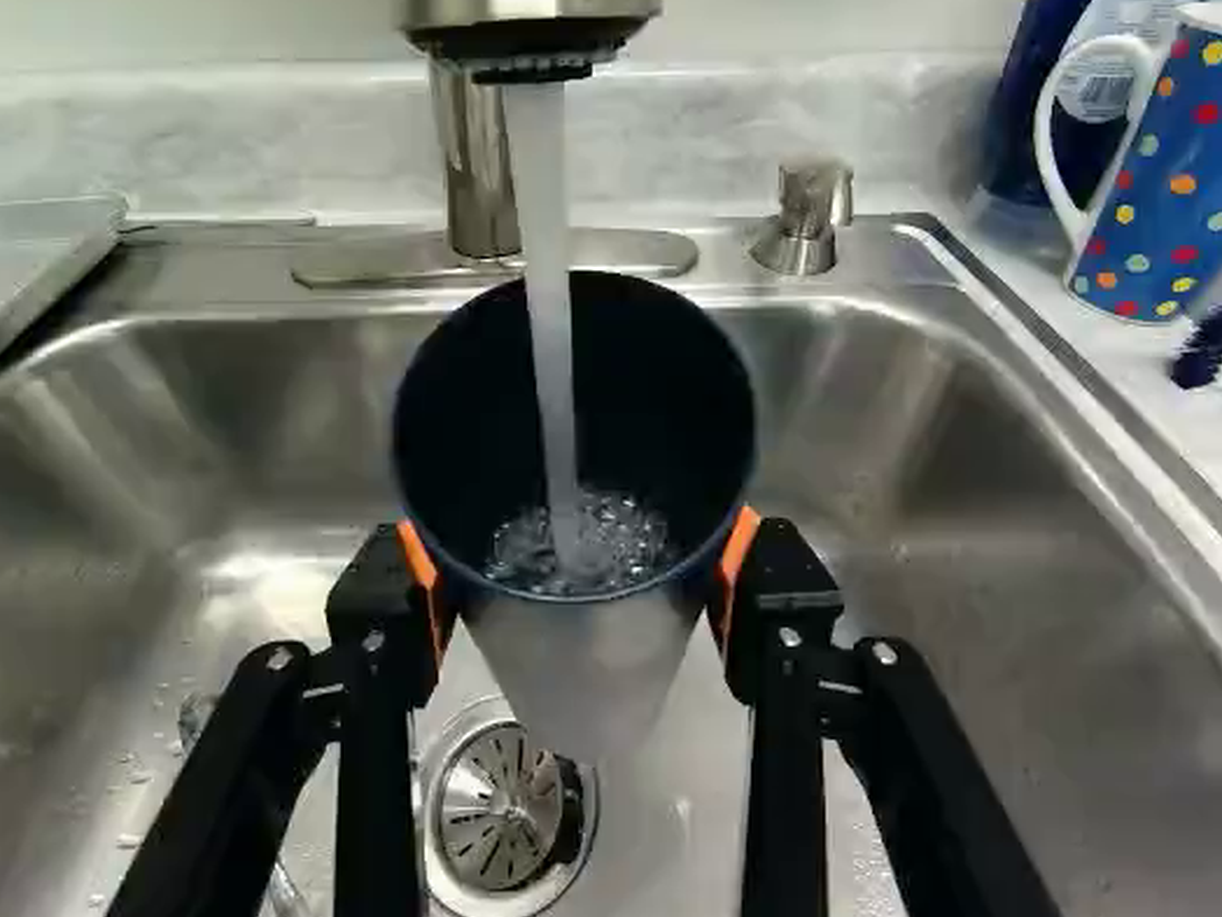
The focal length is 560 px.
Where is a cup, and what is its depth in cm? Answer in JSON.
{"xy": [1204, 166], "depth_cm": 24.8}
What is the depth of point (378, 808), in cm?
9.1
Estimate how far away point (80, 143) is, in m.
0.380
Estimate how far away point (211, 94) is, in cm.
36.7
